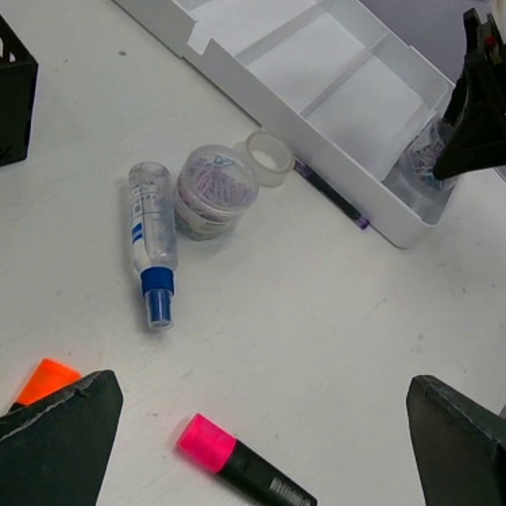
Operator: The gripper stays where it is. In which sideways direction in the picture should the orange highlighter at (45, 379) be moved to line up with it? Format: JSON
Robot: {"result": "right"}
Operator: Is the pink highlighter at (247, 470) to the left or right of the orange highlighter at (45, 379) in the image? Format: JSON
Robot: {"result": "right"}
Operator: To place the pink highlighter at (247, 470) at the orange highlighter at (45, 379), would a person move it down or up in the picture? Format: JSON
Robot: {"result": "up"}
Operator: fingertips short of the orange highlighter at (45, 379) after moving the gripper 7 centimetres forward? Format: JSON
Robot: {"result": true}
